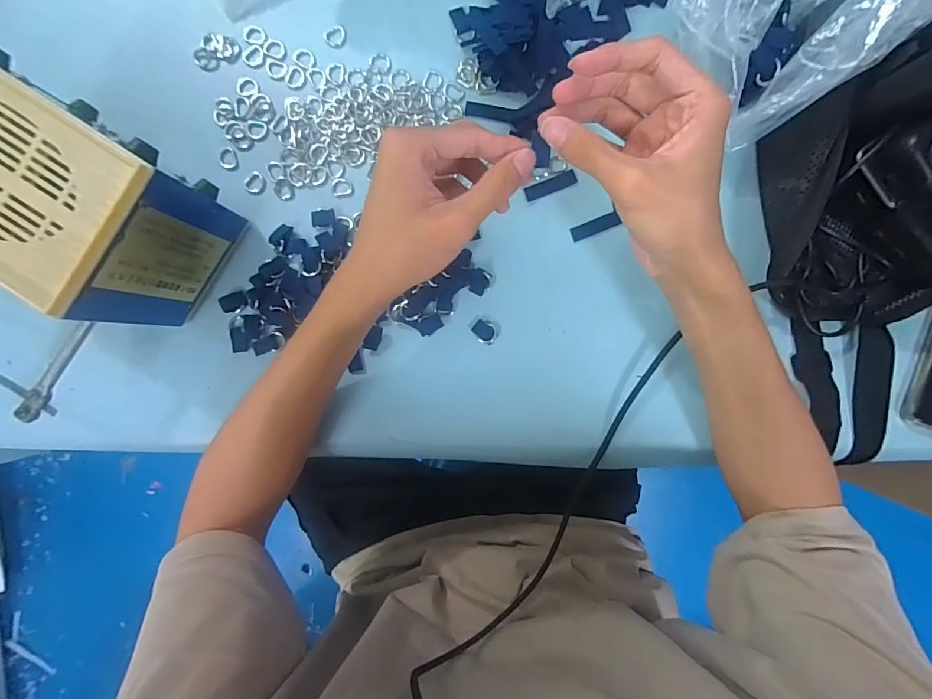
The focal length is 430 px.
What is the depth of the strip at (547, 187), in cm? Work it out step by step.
Edge pixels: (525, 196), (576, 175)
True size ≈ 4.7 cm
Size in pixels = √((576 − 525)² + (196 − 175)²) = 55 px
Depth = focal length × true size / size in pixels = 430 × 4.7 / 55 = 36.7 cm
